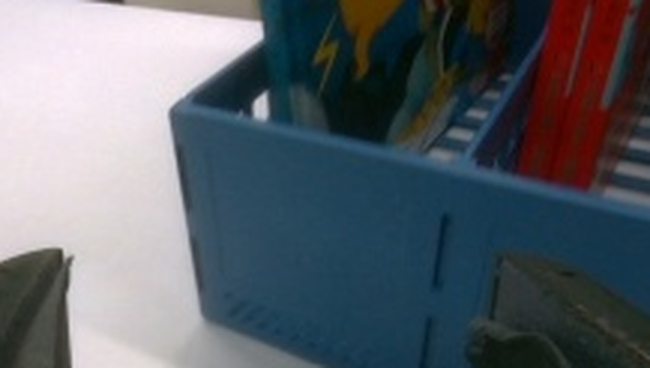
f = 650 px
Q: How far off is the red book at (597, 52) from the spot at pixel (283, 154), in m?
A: 0.097 m
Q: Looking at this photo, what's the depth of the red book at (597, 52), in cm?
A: 20.7 cm
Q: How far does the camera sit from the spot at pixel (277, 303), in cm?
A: 21.5 cm
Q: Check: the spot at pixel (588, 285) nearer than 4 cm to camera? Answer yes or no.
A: No
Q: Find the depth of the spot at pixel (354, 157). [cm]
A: 17.0 cm
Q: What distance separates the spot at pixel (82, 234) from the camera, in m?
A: 0.285 m
